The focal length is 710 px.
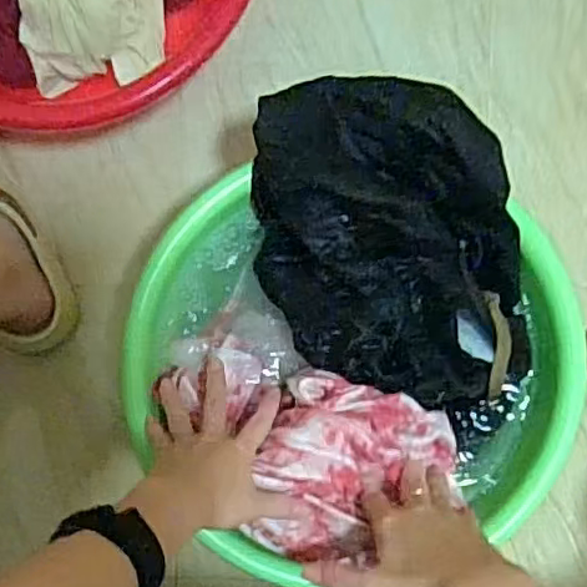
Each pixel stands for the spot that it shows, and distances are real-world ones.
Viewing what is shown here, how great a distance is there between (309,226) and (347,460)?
0.184 meters

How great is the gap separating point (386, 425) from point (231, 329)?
16.1cm

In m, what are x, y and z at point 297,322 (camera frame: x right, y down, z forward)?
(0.002, 0.024, 0.586)

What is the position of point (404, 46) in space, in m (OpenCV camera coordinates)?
(0.102, -0.234, 0.748)

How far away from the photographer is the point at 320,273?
1.892ft

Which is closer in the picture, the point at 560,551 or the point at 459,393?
the point at 459,393

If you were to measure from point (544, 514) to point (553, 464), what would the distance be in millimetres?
145

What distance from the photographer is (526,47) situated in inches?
29.52

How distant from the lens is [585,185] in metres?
0.737

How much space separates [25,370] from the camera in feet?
2.096

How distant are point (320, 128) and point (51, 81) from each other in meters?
0.283

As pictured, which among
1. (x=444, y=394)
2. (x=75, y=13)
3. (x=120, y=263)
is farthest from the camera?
(x=120, y=263)

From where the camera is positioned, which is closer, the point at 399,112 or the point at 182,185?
the point at 399,112

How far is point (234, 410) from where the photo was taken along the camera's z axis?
1.959 feet

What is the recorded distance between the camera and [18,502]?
0.623 meters

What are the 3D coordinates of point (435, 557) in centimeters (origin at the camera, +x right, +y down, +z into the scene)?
(8.7, 16.1, 43.1)

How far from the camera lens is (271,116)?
565 mm

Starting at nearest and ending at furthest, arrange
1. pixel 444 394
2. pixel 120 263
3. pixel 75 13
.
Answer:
pixel 444 394 < pixel 75 13 < pixel 120 263

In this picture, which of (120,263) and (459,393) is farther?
(120,263)

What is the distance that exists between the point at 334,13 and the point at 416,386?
1.279ft

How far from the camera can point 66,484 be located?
66.3 centimetres

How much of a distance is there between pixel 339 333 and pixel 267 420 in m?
0.090

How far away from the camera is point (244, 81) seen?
2.395 ft
